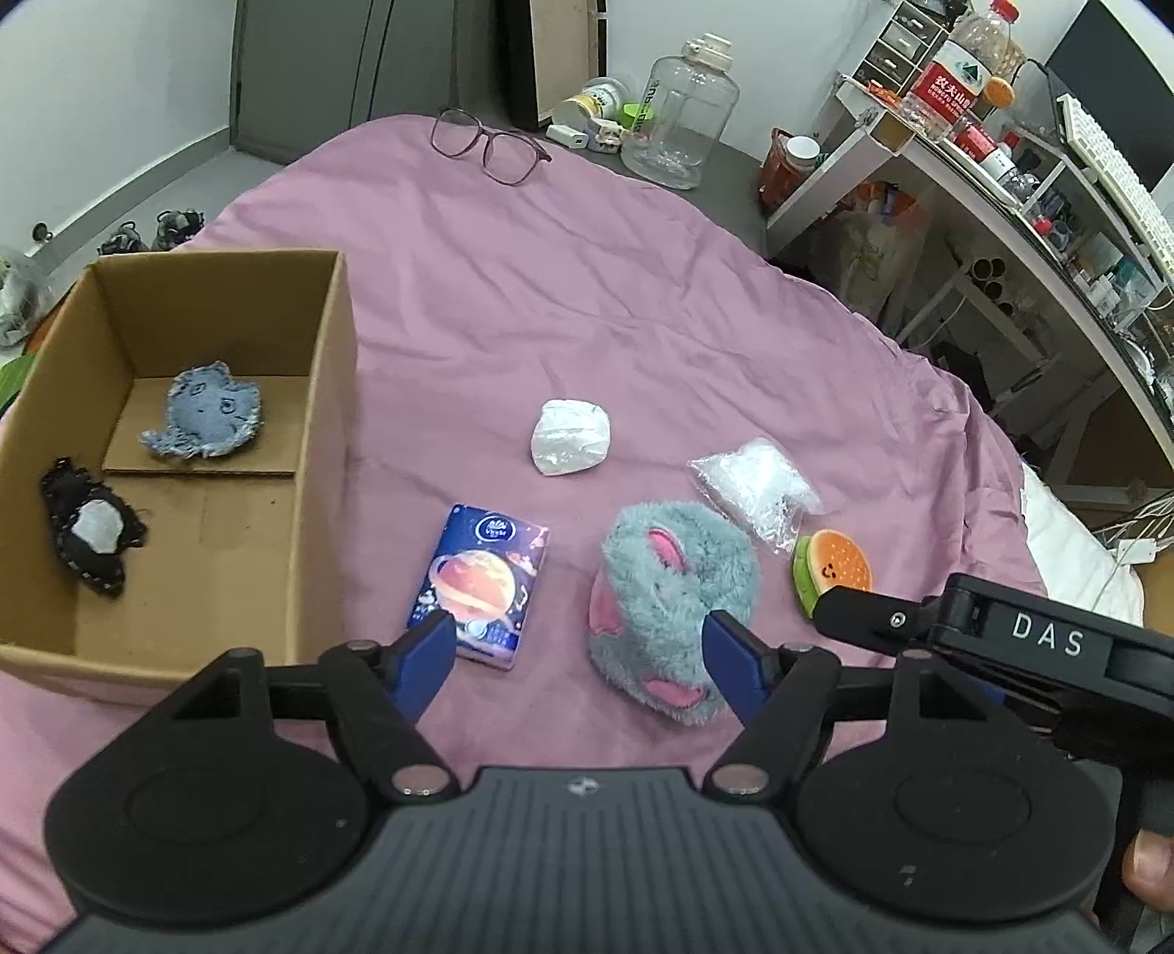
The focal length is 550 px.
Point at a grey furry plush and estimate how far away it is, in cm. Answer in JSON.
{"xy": [671, 588], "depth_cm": 22.7}
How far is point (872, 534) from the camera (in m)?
0.366
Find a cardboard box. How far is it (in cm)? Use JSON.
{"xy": [323, 412], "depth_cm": 20.0}
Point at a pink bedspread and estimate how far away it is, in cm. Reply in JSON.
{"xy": [513, 309], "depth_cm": 37.6}
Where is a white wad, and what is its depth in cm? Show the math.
Position in the image: (570, 439)
Opposite edges: (531, 438), (610, 438)
Size in the image = 610 - 531 = 79 px
True size ≈ 4.5 cm
Distance from the camera = focal length × true size / size in the image = 550 × 4.5 / 79 = 31.3 cm
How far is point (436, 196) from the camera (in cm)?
41.0
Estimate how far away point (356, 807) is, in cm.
5.2
